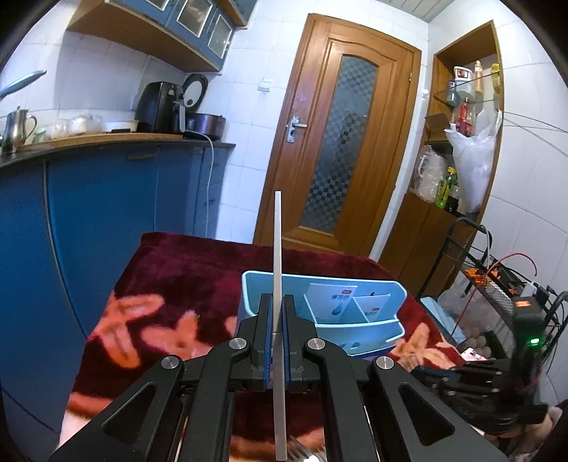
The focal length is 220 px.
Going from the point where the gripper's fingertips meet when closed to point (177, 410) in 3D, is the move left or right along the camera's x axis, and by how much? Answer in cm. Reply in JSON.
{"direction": "left", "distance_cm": 3.4}

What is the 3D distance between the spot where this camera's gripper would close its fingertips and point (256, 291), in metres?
0.076

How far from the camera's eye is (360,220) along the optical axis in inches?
57.31

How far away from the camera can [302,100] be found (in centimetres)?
117.9

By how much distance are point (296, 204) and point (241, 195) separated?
0.394 meters

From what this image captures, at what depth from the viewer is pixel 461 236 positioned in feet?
1.902

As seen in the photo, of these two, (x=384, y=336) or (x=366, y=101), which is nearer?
(x=384, y=336)

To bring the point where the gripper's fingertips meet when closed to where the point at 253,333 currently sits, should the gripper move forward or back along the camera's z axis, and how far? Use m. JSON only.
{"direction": "back", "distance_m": 0.042}

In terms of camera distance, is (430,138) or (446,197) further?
(430,138)

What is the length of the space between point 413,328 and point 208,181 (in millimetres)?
1208

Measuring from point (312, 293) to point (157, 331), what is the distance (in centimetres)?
19.2

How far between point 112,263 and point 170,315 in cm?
51.1

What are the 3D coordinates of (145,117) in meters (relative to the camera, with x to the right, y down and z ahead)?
(-0.641, -0.604, 0.778)

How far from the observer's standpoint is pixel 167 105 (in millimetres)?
798

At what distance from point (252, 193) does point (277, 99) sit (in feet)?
2.212

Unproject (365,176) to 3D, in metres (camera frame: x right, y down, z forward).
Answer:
(0.578, -0.444, 1.340)

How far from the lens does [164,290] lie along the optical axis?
0.289 metres

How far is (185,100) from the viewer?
42.33 inches

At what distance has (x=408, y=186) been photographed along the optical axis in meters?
1.212

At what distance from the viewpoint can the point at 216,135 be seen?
3.929ft

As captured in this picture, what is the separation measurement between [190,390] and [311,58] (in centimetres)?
161.8

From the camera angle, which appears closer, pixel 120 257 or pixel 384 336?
pixel 384 336

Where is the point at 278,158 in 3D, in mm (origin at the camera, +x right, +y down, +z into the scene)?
(-7, -552, 1354)

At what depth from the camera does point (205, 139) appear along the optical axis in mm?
1018

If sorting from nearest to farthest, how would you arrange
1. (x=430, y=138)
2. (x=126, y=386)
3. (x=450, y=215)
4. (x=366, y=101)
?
(x=126, y=386) → (x=450, y=215) → (x=430, y=138) → (x=366, y=101)

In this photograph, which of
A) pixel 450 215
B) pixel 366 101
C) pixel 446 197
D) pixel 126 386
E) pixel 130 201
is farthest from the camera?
pixel 366 101

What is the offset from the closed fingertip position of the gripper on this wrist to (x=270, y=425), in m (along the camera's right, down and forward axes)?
(-0.008, 0.138, 0.024)
